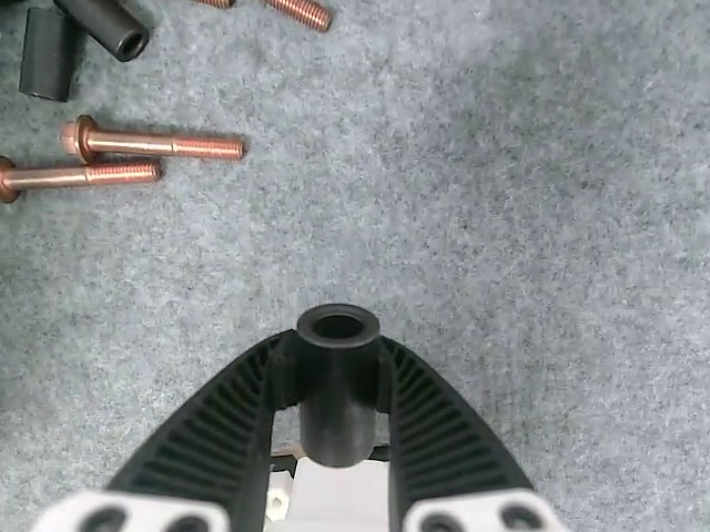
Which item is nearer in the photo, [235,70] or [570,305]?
[235,70]

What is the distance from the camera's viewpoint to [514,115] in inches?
8.88

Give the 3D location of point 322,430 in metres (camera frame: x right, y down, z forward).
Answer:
(-0.011, 0.041, 0.126)

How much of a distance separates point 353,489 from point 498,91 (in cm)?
19.6

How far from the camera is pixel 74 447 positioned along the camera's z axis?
0.251m

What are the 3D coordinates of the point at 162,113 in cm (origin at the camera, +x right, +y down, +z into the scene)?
(-9.1, -6.8, 22.4)

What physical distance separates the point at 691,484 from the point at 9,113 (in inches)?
14.84

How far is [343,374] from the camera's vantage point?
11.7cm

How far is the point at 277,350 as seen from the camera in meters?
0.119

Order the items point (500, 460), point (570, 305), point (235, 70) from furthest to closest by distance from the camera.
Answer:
point (570, 305), point (235, 70), point (500, 460)

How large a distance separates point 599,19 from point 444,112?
7.7 centimetres

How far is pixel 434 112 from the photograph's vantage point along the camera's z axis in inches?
8.87

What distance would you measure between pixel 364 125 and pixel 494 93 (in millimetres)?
60

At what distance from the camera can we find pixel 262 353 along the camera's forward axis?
11.9 cm

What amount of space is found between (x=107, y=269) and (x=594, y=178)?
0.231 metres

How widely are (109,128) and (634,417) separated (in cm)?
28.6

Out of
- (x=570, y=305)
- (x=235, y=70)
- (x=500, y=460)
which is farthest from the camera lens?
(x=570, y=305)

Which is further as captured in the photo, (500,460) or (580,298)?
(580,298)

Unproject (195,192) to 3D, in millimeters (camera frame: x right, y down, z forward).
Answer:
(-78, -34, 231)

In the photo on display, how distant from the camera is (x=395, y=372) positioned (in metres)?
0.115

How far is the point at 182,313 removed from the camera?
0.789 ft

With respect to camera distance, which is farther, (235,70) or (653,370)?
(653,370)

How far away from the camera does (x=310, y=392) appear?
0.398ft
